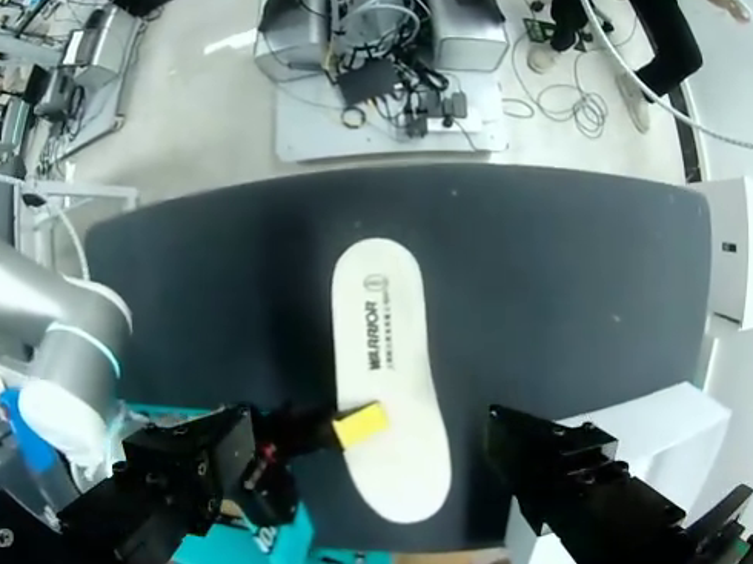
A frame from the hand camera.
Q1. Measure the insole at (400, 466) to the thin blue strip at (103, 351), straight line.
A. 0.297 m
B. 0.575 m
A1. A

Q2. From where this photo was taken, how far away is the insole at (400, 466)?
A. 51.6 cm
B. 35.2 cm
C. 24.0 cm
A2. C

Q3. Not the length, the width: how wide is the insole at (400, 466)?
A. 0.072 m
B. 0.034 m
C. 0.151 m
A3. A

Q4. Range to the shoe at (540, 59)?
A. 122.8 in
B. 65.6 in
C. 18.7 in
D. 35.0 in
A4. D

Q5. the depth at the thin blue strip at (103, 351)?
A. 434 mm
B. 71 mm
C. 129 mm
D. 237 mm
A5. D

